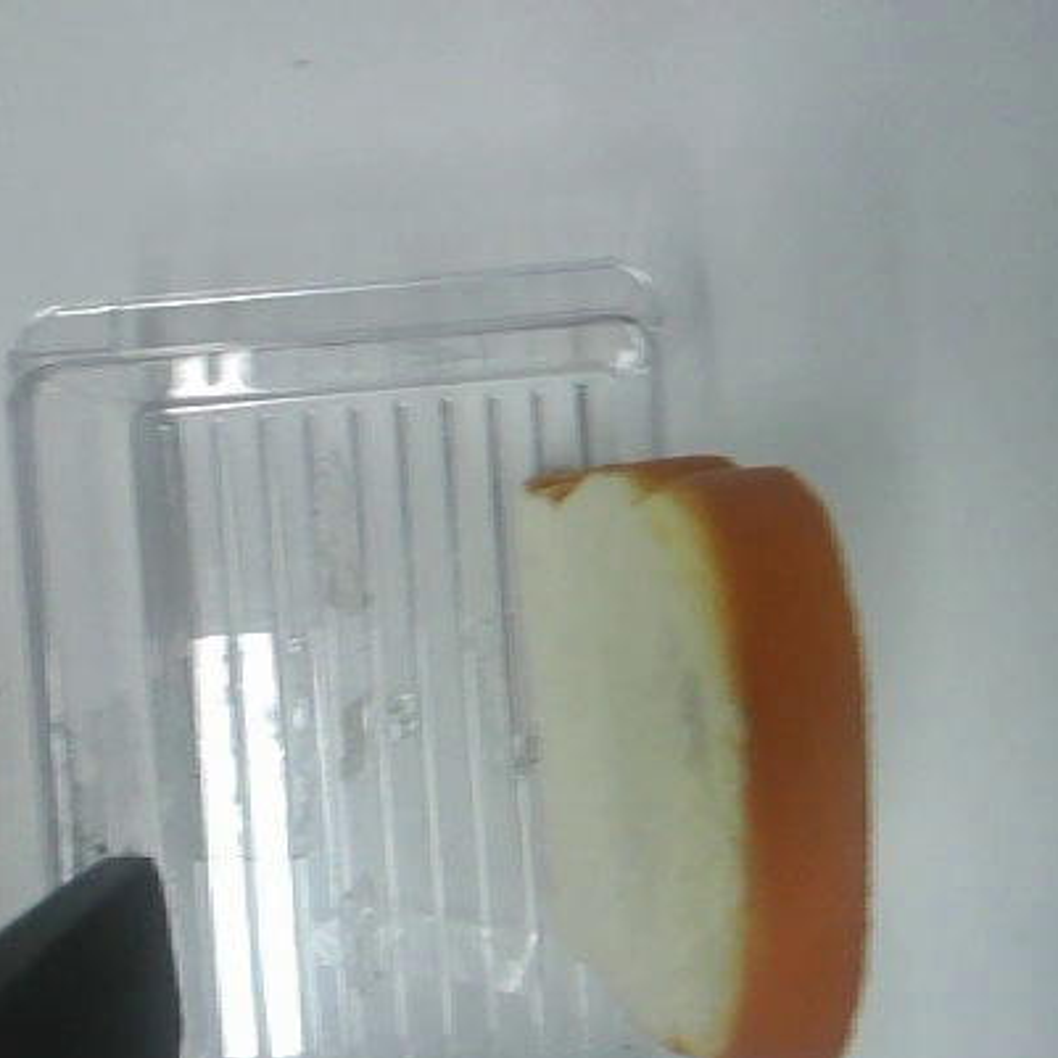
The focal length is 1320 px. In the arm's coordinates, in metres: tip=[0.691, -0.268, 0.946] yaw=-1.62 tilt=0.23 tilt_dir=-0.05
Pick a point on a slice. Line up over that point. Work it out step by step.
Slice: at (689, 621)
Going straight down, the gripper lands at: (594, 666)
Error right in the picture ≈ 0.013 m
Error up in the picture ≈ 0.016 m
Picture right, in the arm's axes = (cos(yaw), sin(yaw)) = (cos(-1.62), sin(-1.62)) = (-0.049, -0.999)
Picture up, in the arm's axes = (-sin(yaw), cos(yaw)) = (0.999, -0.049)
Move = error right × picture right + error up × picture up = 0.013 × (-0.049, -0.999) + 0.016 × (0.999, -0.049) = (0.015, -0.014) m
Target = tip + move = (0.691, -0.268) + (0.015, -0.014) = (0.706, -0.282) m
Length of the move = √(0.015² + (-0.014)²) = 0.021 m
Lined up to begin with (within 0.02 m)? 0.021 ≥ 0.02, so no
